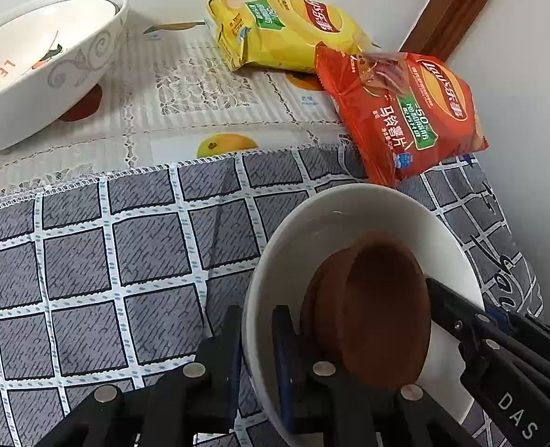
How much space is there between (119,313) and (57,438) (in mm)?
84

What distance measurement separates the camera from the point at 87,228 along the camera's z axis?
0.420ft

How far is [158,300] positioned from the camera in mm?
126

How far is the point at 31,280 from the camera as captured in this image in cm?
10.7

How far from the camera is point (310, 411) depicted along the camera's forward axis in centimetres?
6.2

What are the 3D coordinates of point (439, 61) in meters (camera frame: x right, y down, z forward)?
(0.163, -0.161, 0.216)

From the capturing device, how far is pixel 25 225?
115mm

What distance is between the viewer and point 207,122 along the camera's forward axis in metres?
0.189

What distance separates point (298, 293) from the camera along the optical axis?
0.384 ft

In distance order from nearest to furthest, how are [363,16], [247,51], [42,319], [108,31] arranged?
[42,319], [108,31], [247,51], [363,16]

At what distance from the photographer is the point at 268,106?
0.214 meters

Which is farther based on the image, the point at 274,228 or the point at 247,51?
the point at 247,51

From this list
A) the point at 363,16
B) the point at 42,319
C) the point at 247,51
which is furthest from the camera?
the point at 363,16

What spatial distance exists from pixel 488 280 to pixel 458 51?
0.386 m

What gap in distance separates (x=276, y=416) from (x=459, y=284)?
0.111 meters

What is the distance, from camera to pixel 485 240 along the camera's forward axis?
0.217 meters

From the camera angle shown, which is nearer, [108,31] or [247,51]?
[108,31]

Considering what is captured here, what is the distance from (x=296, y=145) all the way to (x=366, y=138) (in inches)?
1.84

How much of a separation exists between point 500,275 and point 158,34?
39.9 cm

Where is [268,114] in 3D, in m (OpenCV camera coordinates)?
(-0.004, -0.083, 0.209)

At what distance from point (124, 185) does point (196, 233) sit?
0.162ft

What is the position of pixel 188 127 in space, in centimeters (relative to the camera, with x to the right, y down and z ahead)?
(-5.8, -6.6, 18.1)

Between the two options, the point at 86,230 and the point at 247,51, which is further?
the point at 247,51
